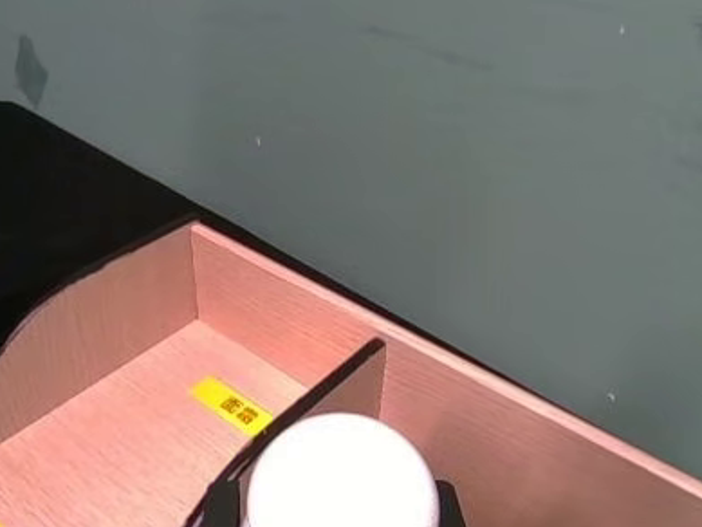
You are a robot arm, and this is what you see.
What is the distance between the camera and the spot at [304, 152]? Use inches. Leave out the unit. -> 19.5
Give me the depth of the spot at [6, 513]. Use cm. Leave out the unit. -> 24.6
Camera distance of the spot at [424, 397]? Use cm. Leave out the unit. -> 26.3
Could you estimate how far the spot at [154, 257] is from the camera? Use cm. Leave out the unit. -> 30.2
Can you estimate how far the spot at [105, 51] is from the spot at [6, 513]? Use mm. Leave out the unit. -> 461
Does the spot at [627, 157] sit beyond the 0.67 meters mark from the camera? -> No
